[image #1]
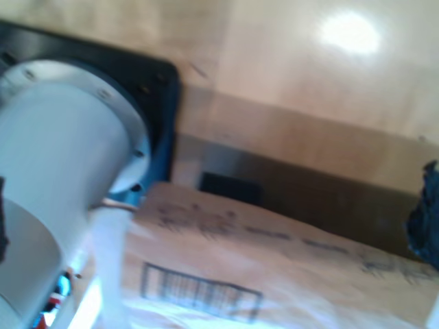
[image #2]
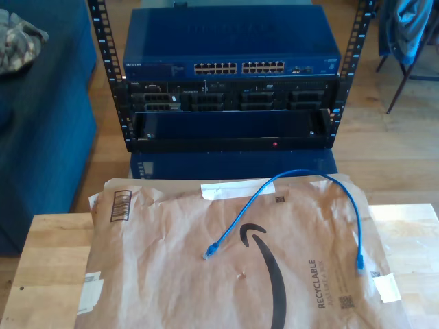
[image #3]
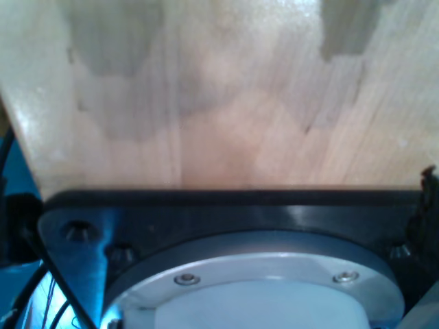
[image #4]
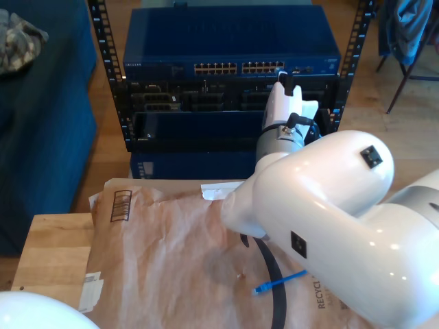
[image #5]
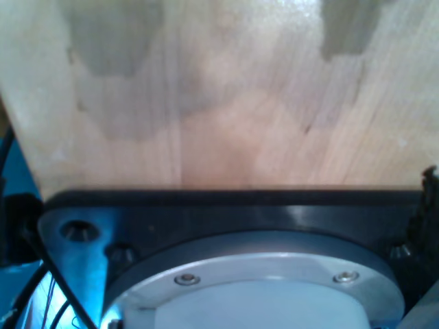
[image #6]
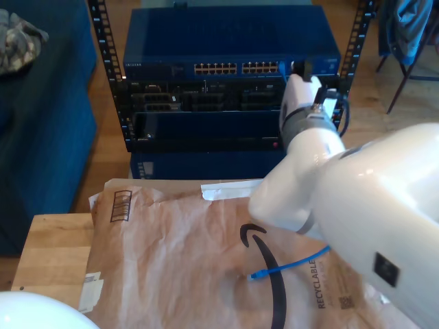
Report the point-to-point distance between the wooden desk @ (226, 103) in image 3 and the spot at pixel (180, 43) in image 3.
2.0 centimeters
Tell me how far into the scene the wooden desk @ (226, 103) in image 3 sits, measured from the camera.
10.6 centimeters
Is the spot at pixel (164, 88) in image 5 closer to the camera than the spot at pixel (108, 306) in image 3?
yes
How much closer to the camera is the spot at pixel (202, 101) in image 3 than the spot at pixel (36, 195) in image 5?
3.1 centimeters
